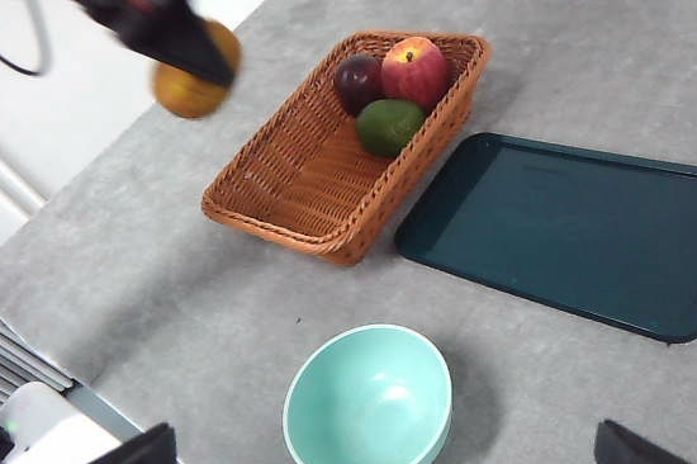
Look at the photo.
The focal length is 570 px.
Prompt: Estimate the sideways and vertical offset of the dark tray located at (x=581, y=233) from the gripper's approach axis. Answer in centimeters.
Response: Right: 16.1 cm, down: 4.6 cm

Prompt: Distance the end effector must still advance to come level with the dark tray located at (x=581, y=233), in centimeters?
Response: 35.5 cm

